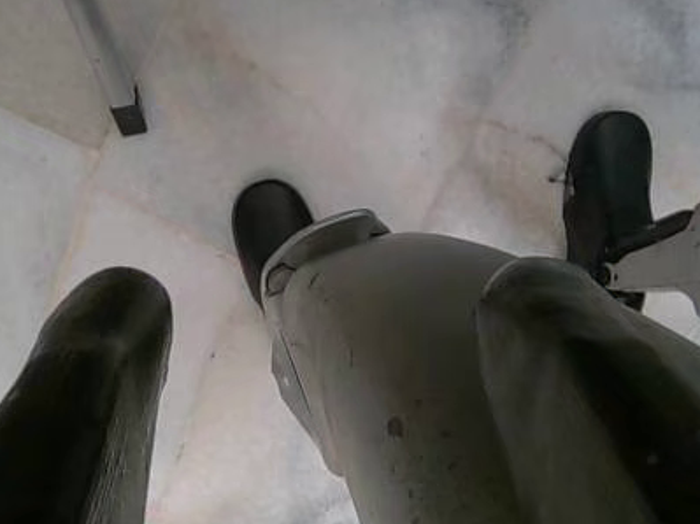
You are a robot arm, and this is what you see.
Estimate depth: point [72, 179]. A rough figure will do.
around 0.56 meters

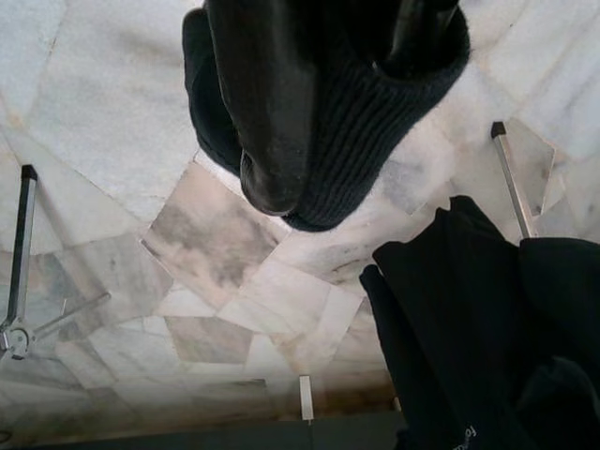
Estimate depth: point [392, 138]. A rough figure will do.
around 0.07 meters

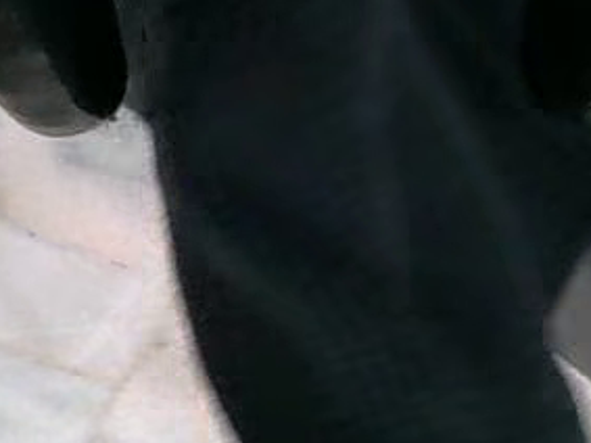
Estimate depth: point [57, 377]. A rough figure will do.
around 0.94 meters

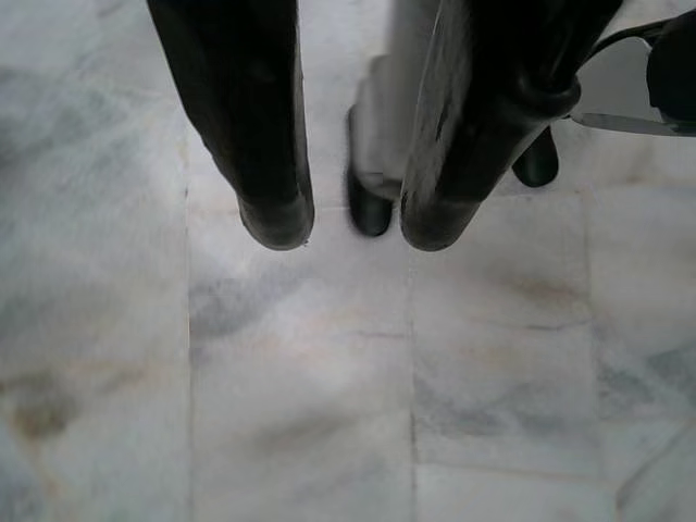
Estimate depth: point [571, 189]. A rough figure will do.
around 0.66 meters

